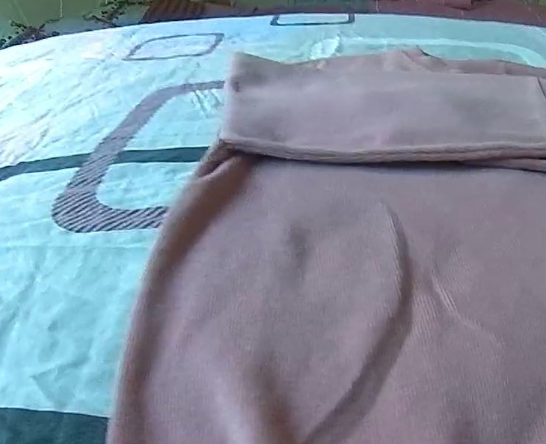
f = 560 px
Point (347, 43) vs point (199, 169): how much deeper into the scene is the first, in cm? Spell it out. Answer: Twenty-six centimetres.
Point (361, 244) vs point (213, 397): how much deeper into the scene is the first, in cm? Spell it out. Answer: Eight centimetres.
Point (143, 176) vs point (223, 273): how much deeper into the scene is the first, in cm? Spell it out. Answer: Ten centimetres.
